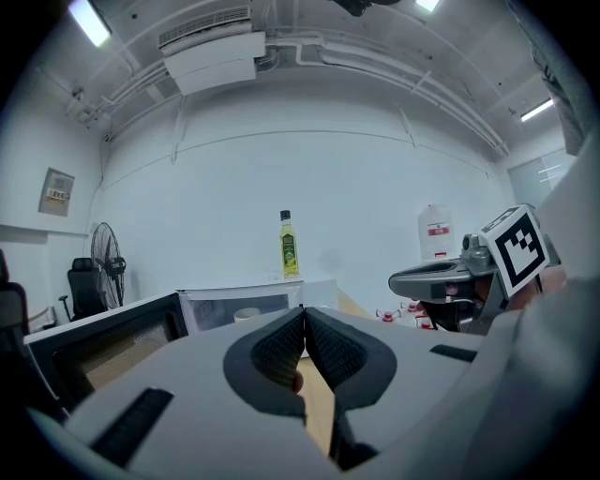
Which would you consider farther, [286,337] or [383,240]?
[383,240]

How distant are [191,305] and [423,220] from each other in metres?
1.675

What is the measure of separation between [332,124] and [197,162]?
1.333 metres

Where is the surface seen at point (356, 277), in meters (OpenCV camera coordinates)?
(0.439, 0.303, 1.058)

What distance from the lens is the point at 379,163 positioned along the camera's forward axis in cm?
115.9

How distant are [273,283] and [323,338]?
27.6 centimetres

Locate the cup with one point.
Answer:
(247, 315)

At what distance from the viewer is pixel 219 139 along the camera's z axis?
1059mm

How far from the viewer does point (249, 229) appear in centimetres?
102.6

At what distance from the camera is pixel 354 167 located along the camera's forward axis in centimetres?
113.2

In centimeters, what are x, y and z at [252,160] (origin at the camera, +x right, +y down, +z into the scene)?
(-40.7, -65.6, 106.6)

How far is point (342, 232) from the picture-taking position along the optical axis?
3.529 feet

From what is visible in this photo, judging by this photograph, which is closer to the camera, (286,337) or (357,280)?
(286,337)

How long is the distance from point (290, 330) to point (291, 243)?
360 mm

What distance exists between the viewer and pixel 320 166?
110.6 cm

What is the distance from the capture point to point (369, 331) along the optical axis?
61mm

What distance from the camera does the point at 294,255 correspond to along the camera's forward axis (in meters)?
0.437

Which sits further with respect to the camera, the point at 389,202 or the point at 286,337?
the point at 389,202
